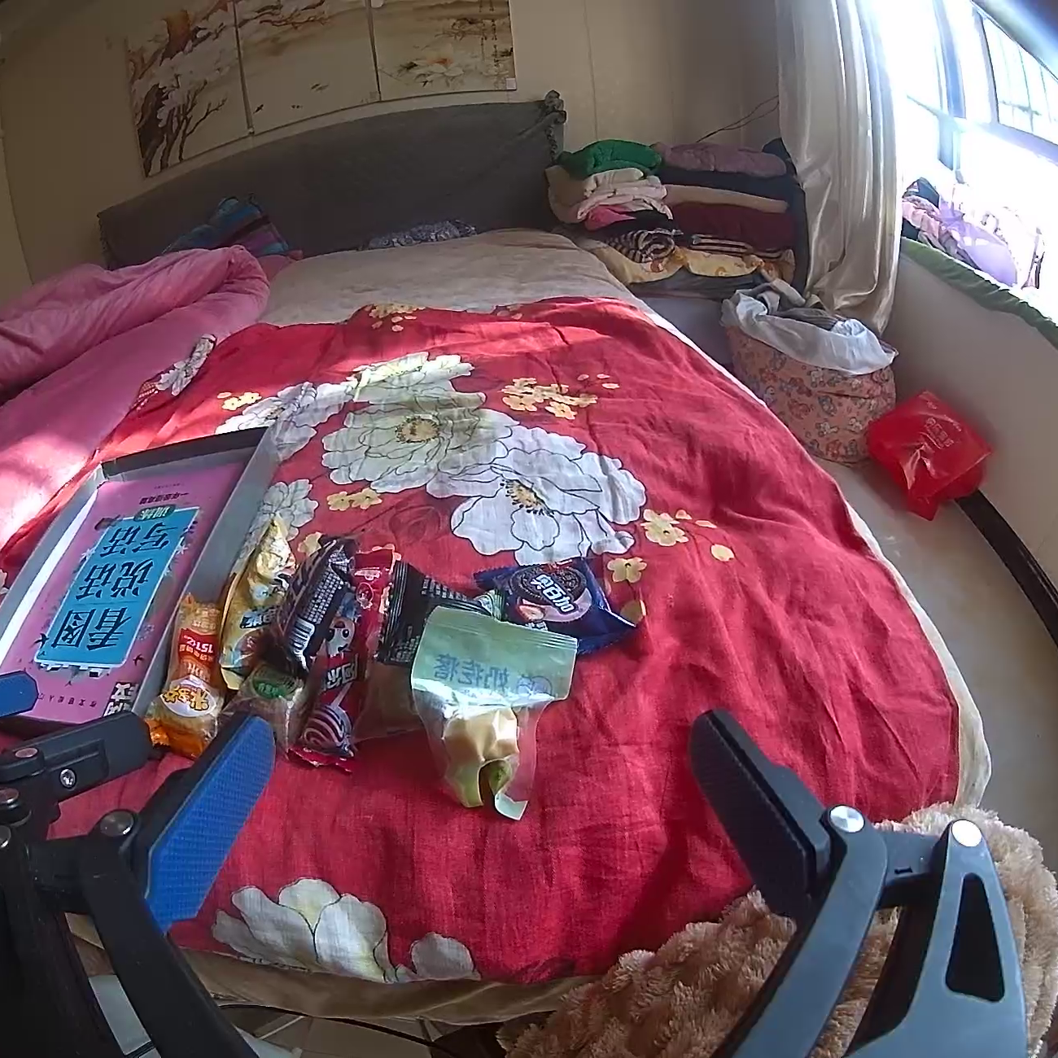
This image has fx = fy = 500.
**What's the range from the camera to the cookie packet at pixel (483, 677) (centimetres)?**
22.4 cm.

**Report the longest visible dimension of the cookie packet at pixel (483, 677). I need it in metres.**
0.083 m, roughly.

